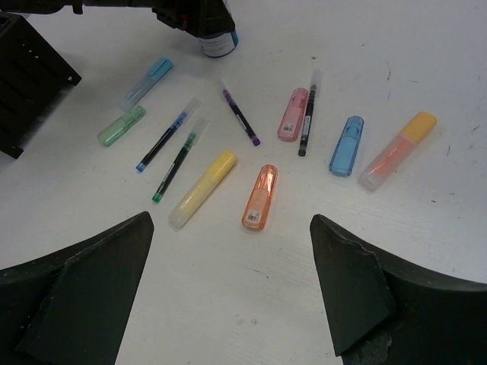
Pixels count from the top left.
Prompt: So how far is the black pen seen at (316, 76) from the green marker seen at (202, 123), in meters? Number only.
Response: 0.183

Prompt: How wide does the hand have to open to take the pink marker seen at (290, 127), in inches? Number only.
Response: 1.0

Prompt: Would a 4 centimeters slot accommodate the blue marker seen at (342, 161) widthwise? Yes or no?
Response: yes

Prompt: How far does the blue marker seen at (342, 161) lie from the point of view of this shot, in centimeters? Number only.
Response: 35.7

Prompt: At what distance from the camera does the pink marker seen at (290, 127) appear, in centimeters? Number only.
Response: 39.3

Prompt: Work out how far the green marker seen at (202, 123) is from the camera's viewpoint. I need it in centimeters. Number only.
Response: 44.6

